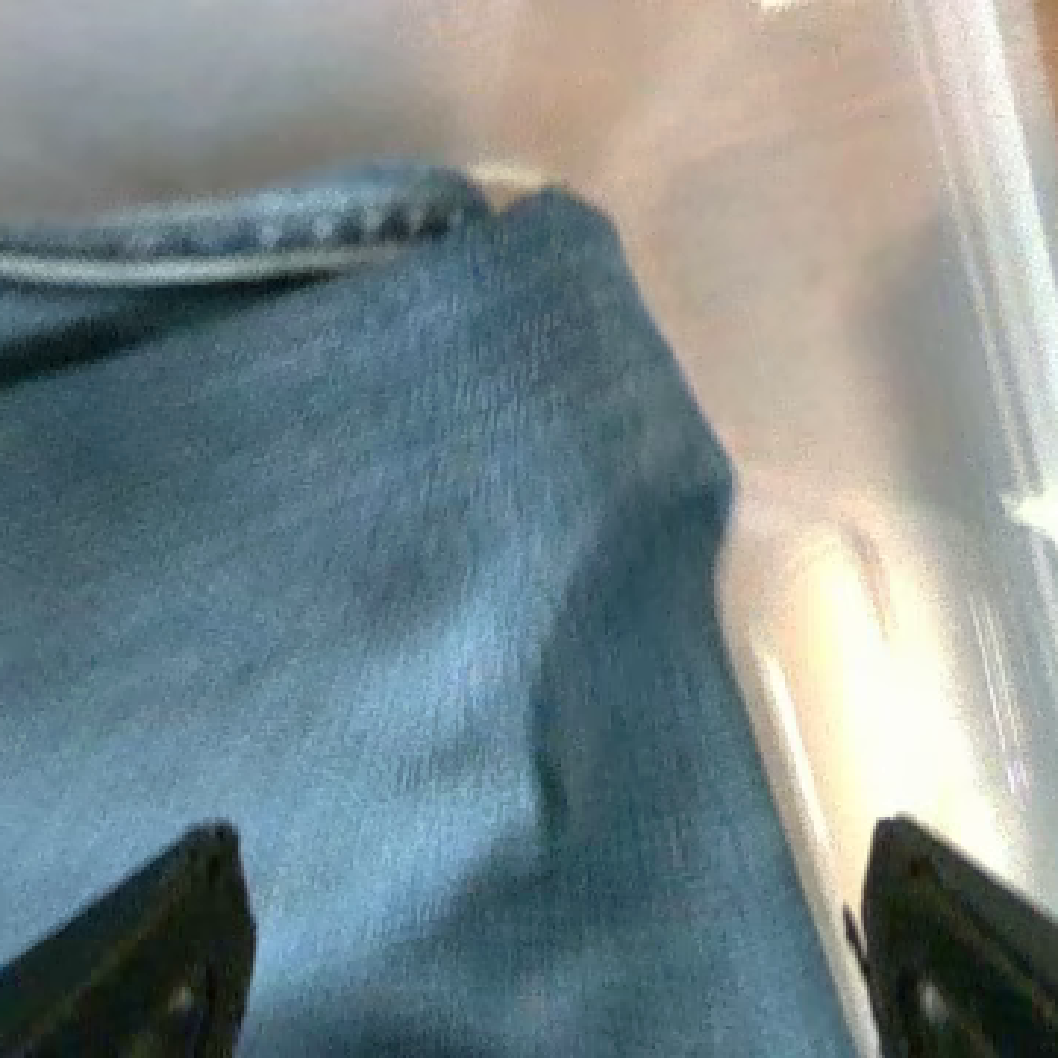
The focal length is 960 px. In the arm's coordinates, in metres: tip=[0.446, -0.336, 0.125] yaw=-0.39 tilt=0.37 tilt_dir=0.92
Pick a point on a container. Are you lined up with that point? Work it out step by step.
Container: at (806, 142)
Where the gripper would land: (524, 724)
Offset right in the image ≈ 0.067 m
Offset up in the image ≈ 0.110 m
Image right, in the arm's axes = (cos(yaw), sin(yaw)) = (cos(-0.39), sin(-0.39)) = (0.925, -0.380)
Image up, in the arm's axes = (-sin(yaw), cos(yaw)) = (0.380, 0.925)
Move = offset right × image right + offset up × image up = 0.067 × (0.925, -0.380) + 0.110 × (0.380, 0.925) = (0.104, 0.076) m
Target = tip + move = (0.446, -0.336) + (0.104, 0.076) = (0.550, -0.260) m
Length of the move = √(0.104² + 0.076²) = 0.129 m
Lined up (within 0.02 m)? 0.129 ≥ 0.02, so no
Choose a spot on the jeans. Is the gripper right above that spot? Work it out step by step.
Jeans: at (171, 515)
Where the gripper would land: (524, 724)
Offset right in the image ≈ -0.050 m
Offset up in the image ≈ 0.031 m
Image right, in the arm's axes = (cos(yaw), sin(yaw)) = (cos(-0.39), sin(-0.39)) = (0.925, -0.380)
Image up, in the arm's axes = (-sin(yaw), cos(yaw)) = (0.380, 0.925)
Move = offset right × image right + offset up × image up = -0.050 × (0.925, -0.380) + 0.031 × (0.380, 0.925) = (-0.034, 0.048) m
Target = tip + move = (0.446, -0.336) + (-0.034, 0.048) = (0.412, -0.288) m
Length of the move = √((-0.034)² + 0.048²) = 0.059 m
Lined up (within 0.02 m)? 0.059 ≥ 0.02, so no
